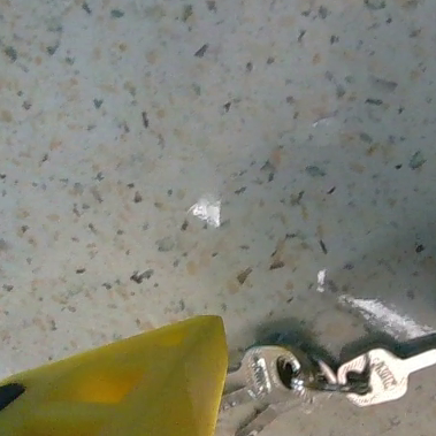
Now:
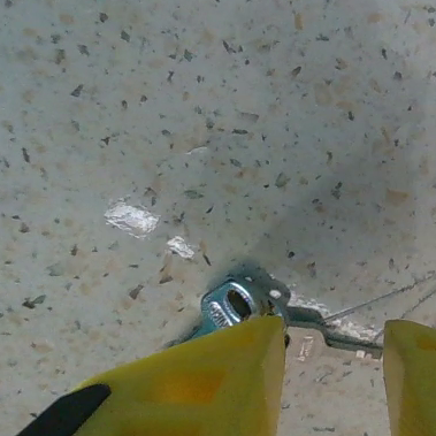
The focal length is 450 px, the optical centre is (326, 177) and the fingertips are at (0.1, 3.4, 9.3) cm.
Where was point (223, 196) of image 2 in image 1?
[348, 175]
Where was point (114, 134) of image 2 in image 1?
[236, 99]
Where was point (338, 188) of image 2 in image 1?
out of view
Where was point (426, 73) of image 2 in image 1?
out of view
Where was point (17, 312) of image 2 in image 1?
[125, 285]
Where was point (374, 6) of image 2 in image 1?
out of view
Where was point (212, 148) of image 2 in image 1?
[340, 120]
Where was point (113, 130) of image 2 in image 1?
[235, 95]
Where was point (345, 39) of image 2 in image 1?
out of view
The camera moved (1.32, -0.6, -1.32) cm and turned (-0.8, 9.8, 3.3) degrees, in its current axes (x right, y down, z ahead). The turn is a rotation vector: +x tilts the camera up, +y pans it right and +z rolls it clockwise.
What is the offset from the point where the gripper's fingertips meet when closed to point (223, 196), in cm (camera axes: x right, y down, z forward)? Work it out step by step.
Match in image 1: (348, 175)
Lens distortion: small
With the camera's turn undone = (348, 175) rotated by (0.8, -9.8, -3.3) degrees = (270, 170)
Disparity in x = 270 - 223 = 47 px
Pixels from centre = 270 - 326 = -56 px
Depth = (focal length * move right - pixels from centre * move ahead) / disparity = (450 * 1.32 - (-56) * (-1.32)) / 47 = (594 - 73.92) / 47 = 520.08 / 47 = 11.1 cm
Right of the camera = (x - centre x) * depth / focal length = (223 - 326) * 11.1 / 450 = -2.5 cm
Down from the camera = (y - centre y) * depth / focal length = (196 - 177) * 11.1 / 450 = 0.5 cm
From the fingertips = (right, down, depth) - fingertips = (-2.5, 0.5, 11.1) - (0.1, 3.4, 9.3) = (-2.6, -2.9, 1.8) cm
If I closed now, would that point be between the fingertips? no
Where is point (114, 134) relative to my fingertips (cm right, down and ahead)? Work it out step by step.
Match in image 1: (236, 99)
Lens distortion: small
With the camera's turn undone = (236, 99) rotated by (0.8, -9.8, -3.3) degrees = (147, 96)
Disparity in y = 96 - 134 = -38 px
Pixels from centre = 96 - 177 = -81 px
Depth = (focal length * move down - pixels from centre * move ahead) / disparity = (450 * (-0.6) - (-81) * (-1.32)) / (-38) = (-270 - 106.92) / (-38) = -376.92 / (-38) = 9.9 cm
Right of the camera = (x - centre x) * depth / focal length = (114 - 326) * 9.9 / 450 = -4.7 cm
Down from the camera = (y - centre y) * depth / focal length = (134 - 177) * 9.9 / 450 = -0.9 cm
From the fingertips = (right, down, depth) - fingertips = (-4.7, -0.9, 9.9) - (0.1, 3.4, 9.3) = (-4.8, -4.3, 0.6) cm
If I closed now, would that point be between the fingertips? no
